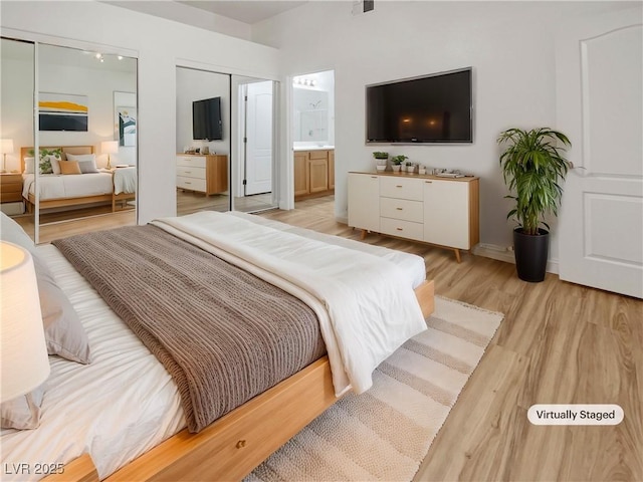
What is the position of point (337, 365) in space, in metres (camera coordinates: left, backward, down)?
(-0.06, -1.44, 0.47)

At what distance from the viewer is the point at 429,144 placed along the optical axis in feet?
13.5

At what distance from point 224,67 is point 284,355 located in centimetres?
476

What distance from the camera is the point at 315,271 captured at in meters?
1.74

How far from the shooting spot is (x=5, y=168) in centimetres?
363

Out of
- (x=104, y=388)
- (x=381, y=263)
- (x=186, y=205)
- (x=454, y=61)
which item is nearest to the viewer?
(x=104, y=388)

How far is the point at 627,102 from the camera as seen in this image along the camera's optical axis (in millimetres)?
2648

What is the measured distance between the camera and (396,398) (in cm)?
174

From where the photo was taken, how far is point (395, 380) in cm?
187

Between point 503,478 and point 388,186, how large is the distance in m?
3.15

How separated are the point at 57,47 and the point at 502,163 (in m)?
4.42

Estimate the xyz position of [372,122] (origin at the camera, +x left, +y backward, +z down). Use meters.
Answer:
(-0.61, -4.62, -1.44)

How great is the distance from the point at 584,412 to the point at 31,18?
5.03 m

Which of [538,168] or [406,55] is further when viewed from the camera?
[406,55]

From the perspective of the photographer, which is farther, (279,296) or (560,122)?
(560,122)

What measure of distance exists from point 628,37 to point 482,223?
70.5 inches

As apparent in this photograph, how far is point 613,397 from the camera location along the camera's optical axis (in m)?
1.72

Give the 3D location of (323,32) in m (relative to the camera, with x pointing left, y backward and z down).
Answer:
(-0.02, -5.03, -2.75)

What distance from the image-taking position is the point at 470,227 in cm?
357

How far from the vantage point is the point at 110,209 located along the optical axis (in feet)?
14.2

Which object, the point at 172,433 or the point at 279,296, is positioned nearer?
the point at 172,433

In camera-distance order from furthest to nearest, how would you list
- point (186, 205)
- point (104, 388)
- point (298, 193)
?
point (298, 193) → point (186, 205) → point (104, 388)

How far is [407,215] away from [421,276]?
6.44 ft
